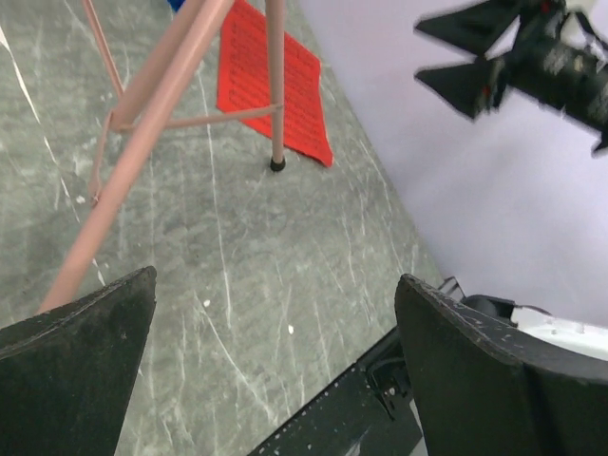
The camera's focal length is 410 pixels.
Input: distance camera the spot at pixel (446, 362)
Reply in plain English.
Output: Roughly 10.0 centimetres.
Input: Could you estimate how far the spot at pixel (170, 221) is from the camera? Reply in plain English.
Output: 39.5 centimetres from the camera.
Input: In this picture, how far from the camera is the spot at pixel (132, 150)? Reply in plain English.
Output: 22.0 centimetres.
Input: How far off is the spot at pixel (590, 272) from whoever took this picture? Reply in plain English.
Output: I'd say 67.3 centimetres.
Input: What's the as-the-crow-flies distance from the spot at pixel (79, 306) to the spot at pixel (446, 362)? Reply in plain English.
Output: Around 9.3 centimetres, point to point.
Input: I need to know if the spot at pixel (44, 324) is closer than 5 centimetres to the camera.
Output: no
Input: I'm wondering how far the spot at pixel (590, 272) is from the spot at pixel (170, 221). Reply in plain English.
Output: approx 66.1 centimetres
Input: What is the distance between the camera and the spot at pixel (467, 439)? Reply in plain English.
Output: Estimated at 8.8 centimetres.
